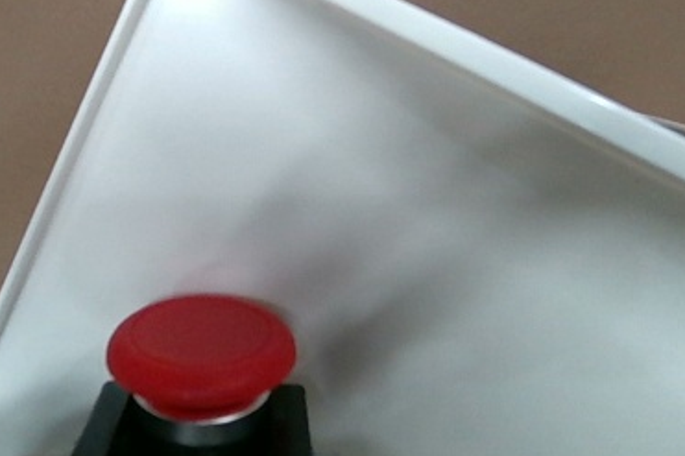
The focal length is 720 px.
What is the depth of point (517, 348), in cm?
16.2
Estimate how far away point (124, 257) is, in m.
0.174
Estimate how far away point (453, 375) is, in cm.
16.9
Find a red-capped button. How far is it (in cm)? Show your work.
Location: (198, 355)
Endpoints: (108, 358), (294, 358)
Span in pixels = 294 - 108 = 186 px
True span ≈ 3.8 cm
Distance from the camera = focal length × true span / span in pixels = 720 × 3.8 / 186 = 14.7 cm
